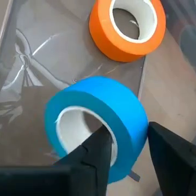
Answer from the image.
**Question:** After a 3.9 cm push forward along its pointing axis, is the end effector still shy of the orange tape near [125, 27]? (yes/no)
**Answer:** Yes

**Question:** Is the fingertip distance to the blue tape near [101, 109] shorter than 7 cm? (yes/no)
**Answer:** Yes

